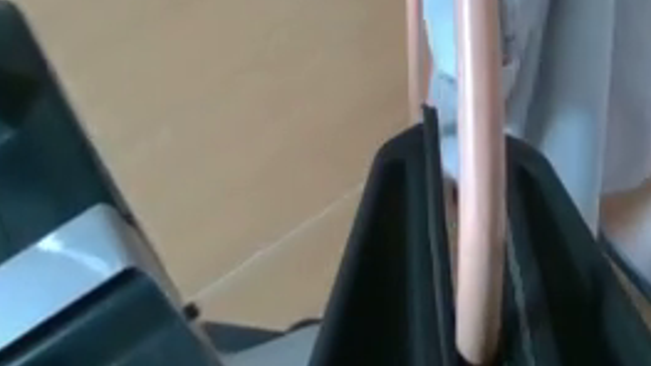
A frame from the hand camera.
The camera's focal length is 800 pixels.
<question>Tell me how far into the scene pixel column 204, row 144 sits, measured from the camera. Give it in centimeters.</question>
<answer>Approximately 130.1 centimeters</answer>
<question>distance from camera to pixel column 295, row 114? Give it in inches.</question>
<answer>Approximately 50.3 inches</answer>
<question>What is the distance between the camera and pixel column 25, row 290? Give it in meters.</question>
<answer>Approximately 0.468 meters</answer>
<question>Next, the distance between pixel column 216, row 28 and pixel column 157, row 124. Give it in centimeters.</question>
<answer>Approximately 19.9 centimeters</answer>
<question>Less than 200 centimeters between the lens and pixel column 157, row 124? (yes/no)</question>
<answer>Yes</answer>
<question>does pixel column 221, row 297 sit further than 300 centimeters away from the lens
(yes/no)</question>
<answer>No</answer>
